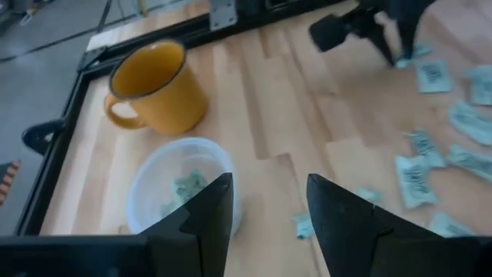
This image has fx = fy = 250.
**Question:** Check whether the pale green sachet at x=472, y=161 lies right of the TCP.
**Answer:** yes

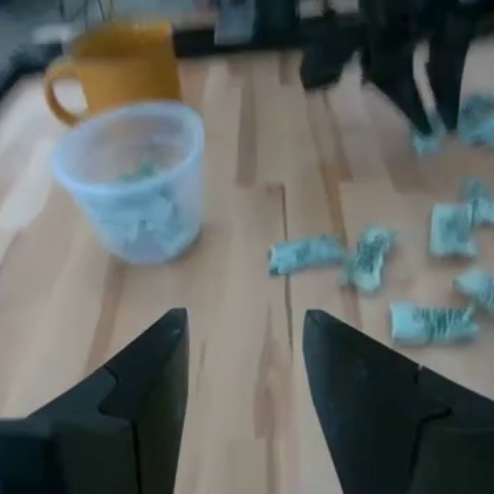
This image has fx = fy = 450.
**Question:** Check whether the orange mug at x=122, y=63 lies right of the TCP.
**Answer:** no

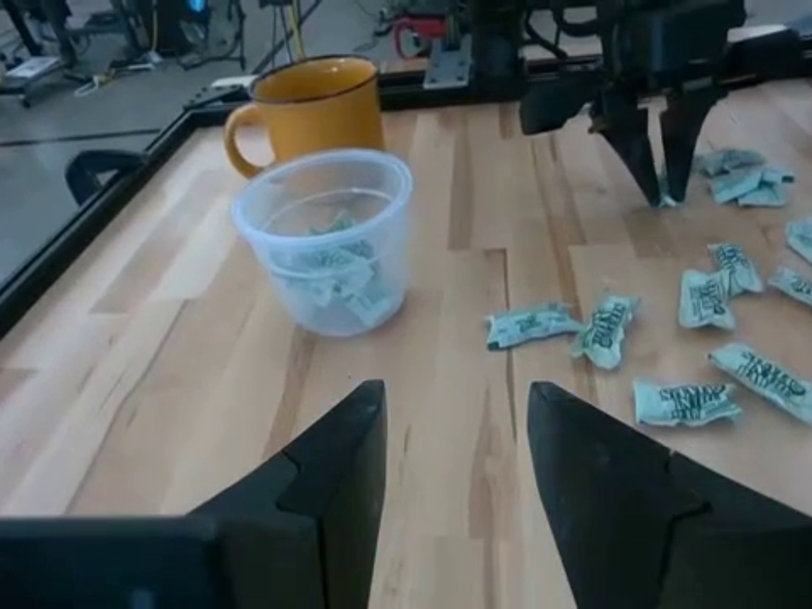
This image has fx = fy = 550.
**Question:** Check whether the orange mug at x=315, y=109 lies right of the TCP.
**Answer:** no

